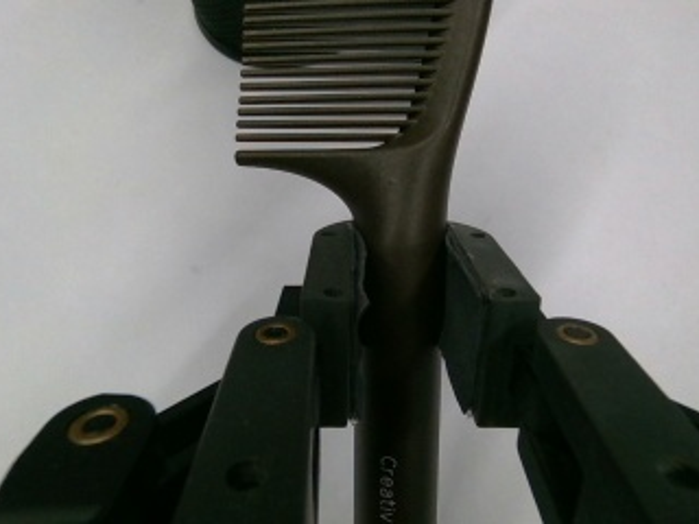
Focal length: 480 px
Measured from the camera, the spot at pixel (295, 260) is 18 cm away.
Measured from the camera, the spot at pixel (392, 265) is 9 cm away.
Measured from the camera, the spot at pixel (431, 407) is 9 cm away.
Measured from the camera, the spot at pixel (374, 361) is 9 cm away.
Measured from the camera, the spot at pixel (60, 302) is 18 cm away.
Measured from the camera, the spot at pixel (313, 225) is 18 cm away.
